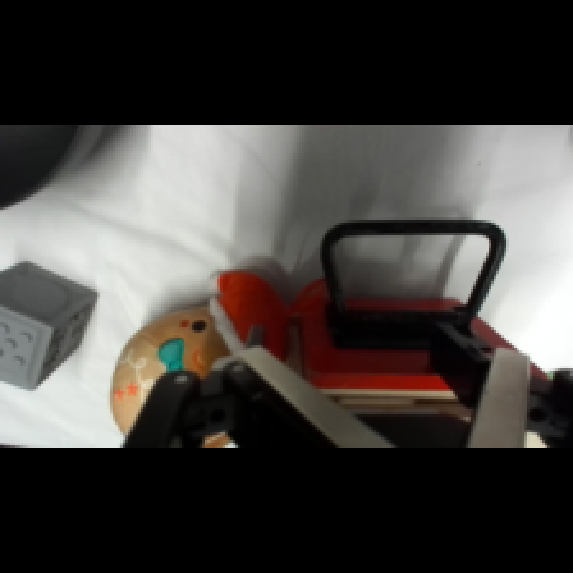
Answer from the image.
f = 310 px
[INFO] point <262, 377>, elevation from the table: 0.139 m
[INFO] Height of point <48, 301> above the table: 0.029 m
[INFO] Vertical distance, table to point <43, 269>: 0.000 m
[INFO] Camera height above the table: 0.218 m
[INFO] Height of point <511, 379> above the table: 0.142 m
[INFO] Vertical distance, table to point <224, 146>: 0.000 m
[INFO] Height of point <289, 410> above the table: 0.152 m
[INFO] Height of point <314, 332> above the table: 0.061 m
